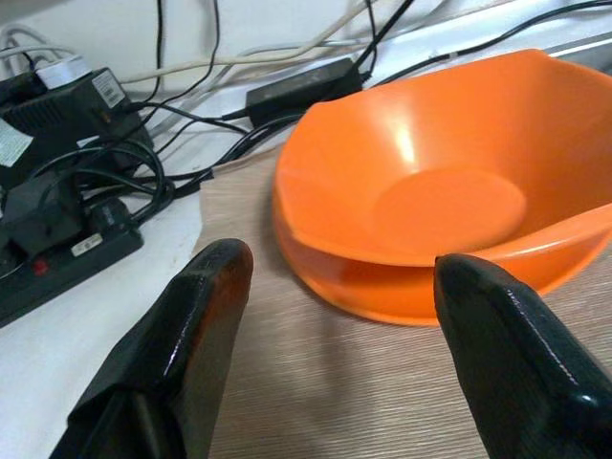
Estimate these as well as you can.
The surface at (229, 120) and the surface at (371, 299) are 34.8 centimeters apart.
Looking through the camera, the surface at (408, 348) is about 17.9 centimeters away.
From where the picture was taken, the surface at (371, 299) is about 19.4 centimeters away.
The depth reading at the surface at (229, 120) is 46.9 centimeters.
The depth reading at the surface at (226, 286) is 8.2 centimeters.
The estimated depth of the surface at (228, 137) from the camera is 44.9 centimeters.
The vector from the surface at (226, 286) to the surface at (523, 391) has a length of 5.8 centimeters.
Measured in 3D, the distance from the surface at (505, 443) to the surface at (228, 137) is 42.8 centimeters.
